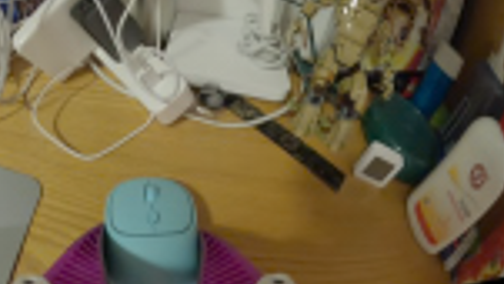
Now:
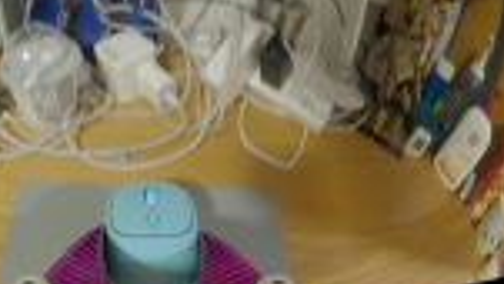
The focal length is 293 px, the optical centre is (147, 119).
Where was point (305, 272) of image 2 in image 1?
out of view
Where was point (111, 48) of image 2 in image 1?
out of view
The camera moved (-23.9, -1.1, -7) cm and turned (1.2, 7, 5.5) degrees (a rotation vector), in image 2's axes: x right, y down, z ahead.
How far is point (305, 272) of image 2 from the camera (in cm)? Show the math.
Match in image 1: out of view, so can't triangulate
Depth ≈ 22.0 cm
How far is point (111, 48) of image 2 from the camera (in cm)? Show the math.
Match in image 1: out of view, so can't triangulate
Depth ≈ 35.6 cm
